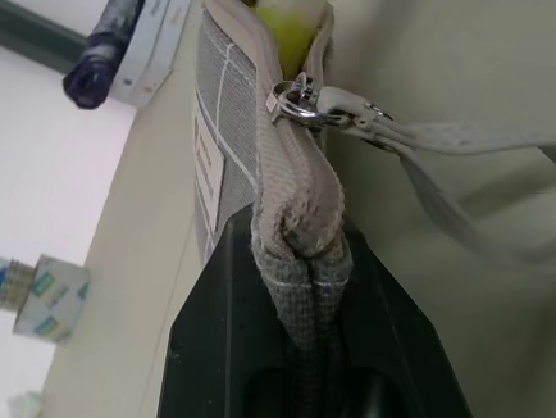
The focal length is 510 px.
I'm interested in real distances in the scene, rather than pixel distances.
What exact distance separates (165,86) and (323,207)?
52.9 centimetres

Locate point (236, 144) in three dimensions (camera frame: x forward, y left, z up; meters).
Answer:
(0.116, 0.010, 0.015)

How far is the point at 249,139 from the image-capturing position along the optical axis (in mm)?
106

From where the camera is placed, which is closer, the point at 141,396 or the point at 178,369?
the point at 178,369

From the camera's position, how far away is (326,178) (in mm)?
70

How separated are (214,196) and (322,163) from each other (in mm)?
64

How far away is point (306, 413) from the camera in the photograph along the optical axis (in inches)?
2.59

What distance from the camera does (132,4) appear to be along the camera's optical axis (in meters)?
0.607

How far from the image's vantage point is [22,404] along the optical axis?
561 mm

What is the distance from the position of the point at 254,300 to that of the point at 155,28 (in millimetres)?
572

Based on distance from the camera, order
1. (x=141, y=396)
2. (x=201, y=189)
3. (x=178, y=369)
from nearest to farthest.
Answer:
(x=178, y=369)
(x=201, y=189)
(x=141, y=396)

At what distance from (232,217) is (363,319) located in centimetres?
2.4

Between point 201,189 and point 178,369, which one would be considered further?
point 201,189

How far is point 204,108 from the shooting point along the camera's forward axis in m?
0.135

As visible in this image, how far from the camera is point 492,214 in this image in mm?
105

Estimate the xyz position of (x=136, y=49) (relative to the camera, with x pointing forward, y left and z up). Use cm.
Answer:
(55.5, 16.0, 18.0)

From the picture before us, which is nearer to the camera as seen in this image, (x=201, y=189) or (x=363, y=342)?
(x=363, y=342)

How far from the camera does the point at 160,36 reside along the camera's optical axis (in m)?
0.572

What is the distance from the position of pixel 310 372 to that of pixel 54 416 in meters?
0.508

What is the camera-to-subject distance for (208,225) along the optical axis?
0.455 ft

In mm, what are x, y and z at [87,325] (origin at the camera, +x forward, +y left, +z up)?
(499, 188, -115)

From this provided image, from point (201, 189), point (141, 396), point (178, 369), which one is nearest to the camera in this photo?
point (178, 369)
